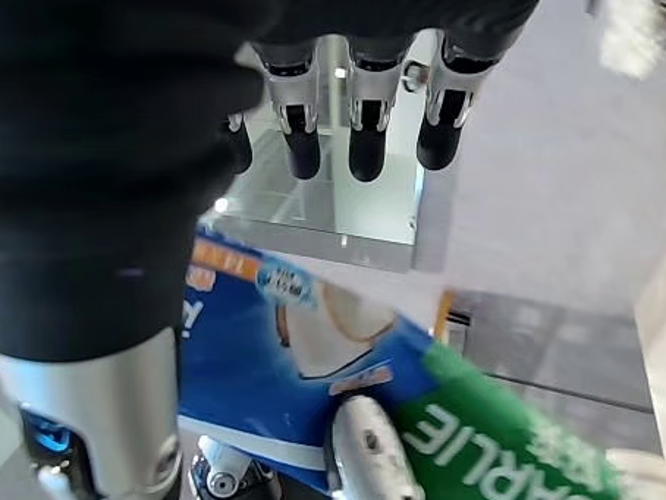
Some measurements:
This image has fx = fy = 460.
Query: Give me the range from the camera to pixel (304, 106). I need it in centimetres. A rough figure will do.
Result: 16 centimetres
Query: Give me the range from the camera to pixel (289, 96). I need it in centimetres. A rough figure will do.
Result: 15 centimetres
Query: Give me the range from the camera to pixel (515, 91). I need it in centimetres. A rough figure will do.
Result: 53 centimetres
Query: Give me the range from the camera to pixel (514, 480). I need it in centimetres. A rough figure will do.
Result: 14 centimetres
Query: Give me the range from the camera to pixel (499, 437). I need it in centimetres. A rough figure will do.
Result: 14 centimetres
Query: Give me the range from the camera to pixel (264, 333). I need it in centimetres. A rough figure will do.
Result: 14 centimetres
